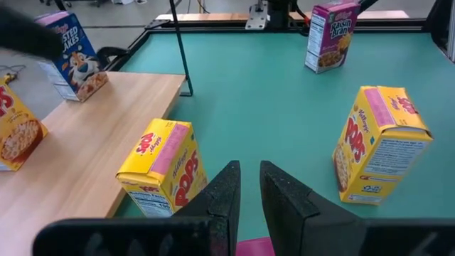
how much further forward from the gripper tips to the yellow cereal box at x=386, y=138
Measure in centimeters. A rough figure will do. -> Around 9 cm to go.
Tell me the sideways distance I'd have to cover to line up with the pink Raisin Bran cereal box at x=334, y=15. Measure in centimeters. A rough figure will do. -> Close to 17 cm to the right.
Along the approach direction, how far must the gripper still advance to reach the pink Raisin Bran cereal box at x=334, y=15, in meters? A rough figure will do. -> Still 0.35 m.
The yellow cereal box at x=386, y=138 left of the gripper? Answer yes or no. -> no
